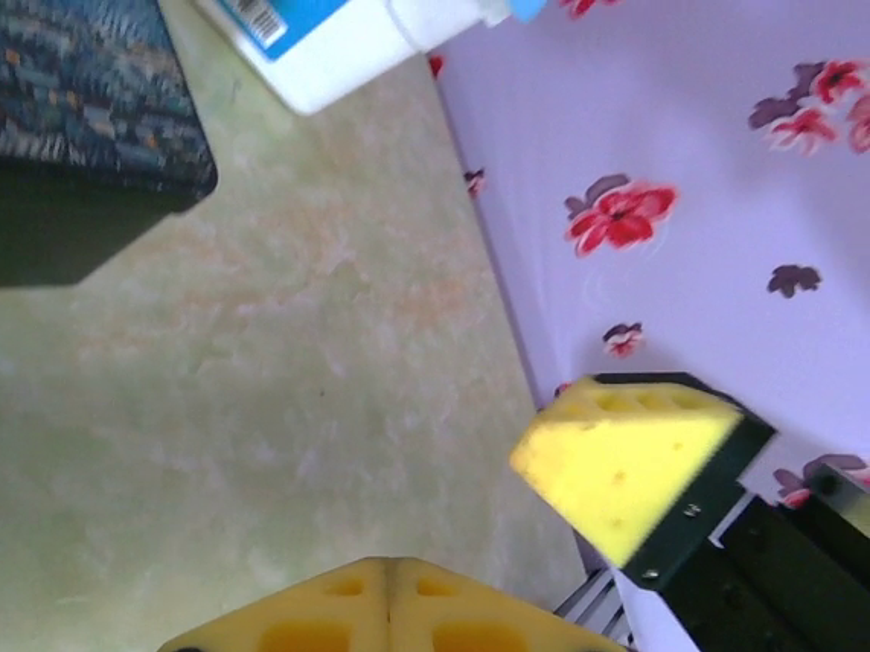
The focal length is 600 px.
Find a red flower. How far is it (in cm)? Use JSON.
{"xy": [620, 220], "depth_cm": 66.1}
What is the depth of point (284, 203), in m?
0.388
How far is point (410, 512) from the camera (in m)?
0.390
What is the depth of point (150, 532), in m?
0.239
